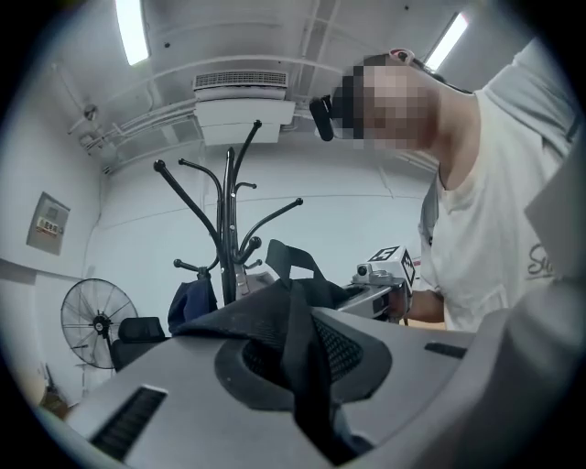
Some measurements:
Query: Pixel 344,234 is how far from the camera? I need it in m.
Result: I'd say 1.53 metres.
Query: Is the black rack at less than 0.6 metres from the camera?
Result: Yes
